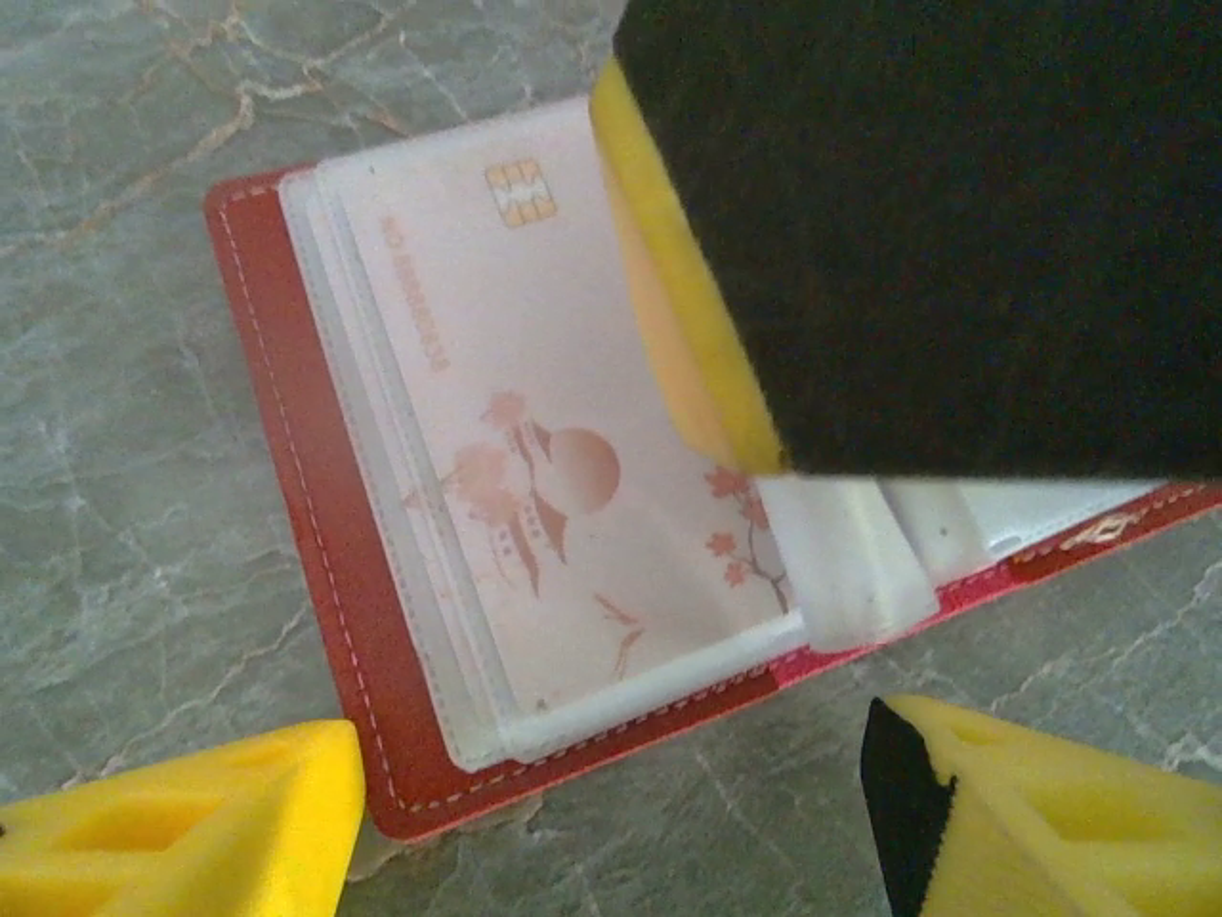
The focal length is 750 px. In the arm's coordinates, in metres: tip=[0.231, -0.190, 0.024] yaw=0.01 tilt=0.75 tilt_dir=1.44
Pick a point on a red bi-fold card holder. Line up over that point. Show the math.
Red bi-fold card holder: pixel (545, 587)
Where the gripper would land: (606, 735)
Error right in the image ≈ -0.009 m
Error up in the image ≈ 0.020 m
Image right, in the arm's axes = (cos(yaw), sin(yaw)) = (cos(0.01), sin(0.01)) = (1.000, 0.010)
Image up, in the arm's axes = (-sin(yaw), cos(yaw)) = (-0.010, 1.000)
Move = error right * image right + error up * image up = -0.009 * (1.000, 0.010) + 0.020 * (-0.010, 1.000) = (-0.009, 0.020) m
Target = tip + move = (0.231, -0.190) + (-0.009, 0.020) = (0.222, -0.170) m
Distance to move = sqrt((-0.009)^2 + 0.020^2) = 0.022 m
Lined up already (within 0.02 m)? 0.022 >= 0.02, so no
